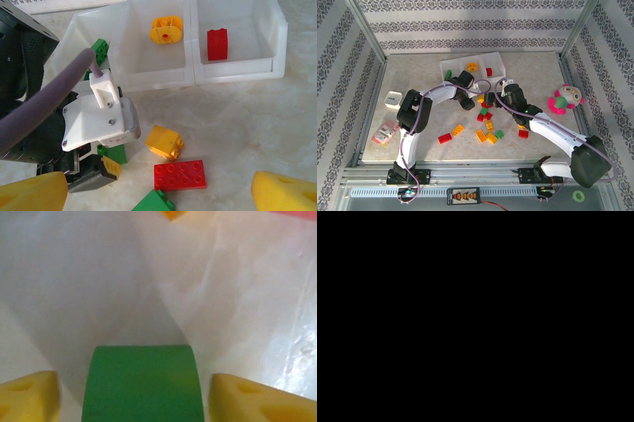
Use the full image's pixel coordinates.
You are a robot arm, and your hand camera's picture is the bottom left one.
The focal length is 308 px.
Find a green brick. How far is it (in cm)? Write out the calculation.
Pixel: (141, 398)
Endpoints: (83, 403), (202, 403)
Apparent size = 202 - 83 = 119 px
Real size ≈ 3.1 cm
Distance = focal length * real size / apparent size = 308 * 3.1 / 119 = 8.0 cm
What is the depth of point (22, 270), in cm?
10.1
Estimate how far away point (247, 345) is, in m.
0.10
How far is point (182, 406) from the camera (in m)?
0.08
